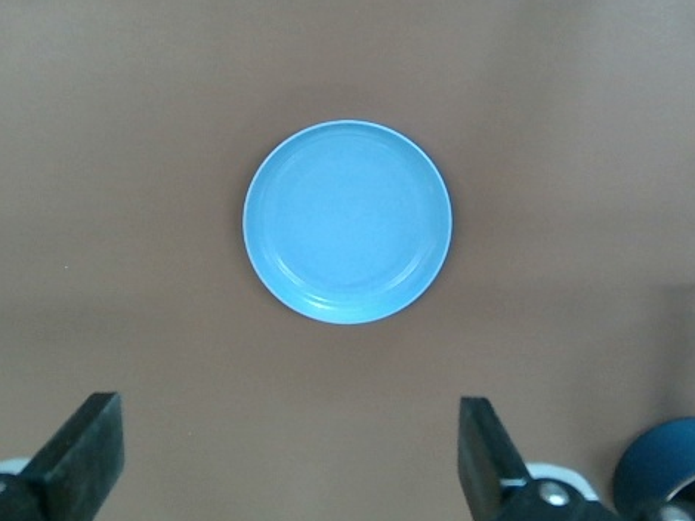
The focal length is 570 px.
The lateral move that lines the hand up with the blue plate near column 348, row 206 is 29 mm right.
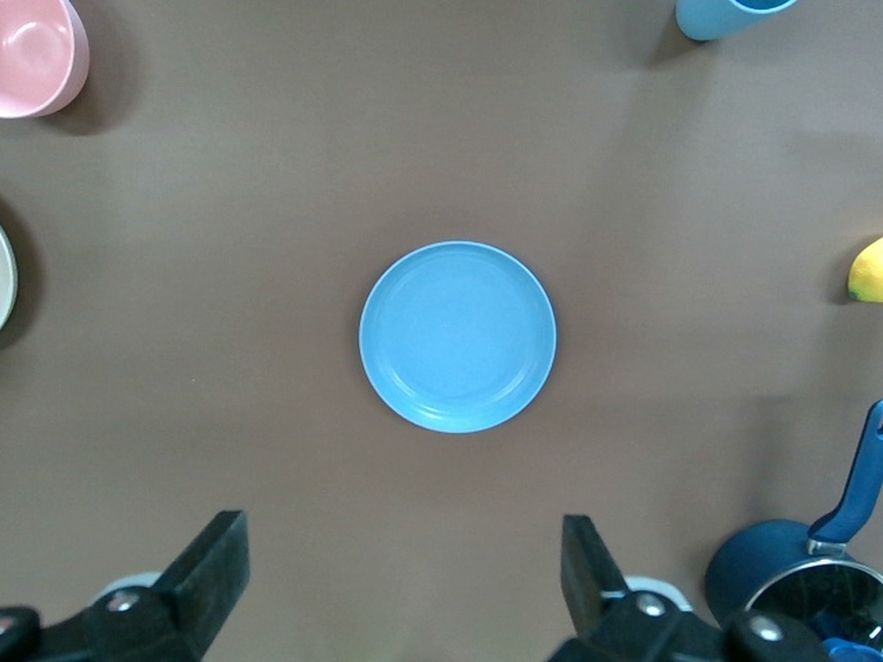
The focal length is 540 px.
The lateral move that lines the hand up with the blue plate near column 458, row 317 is 29 mm right.
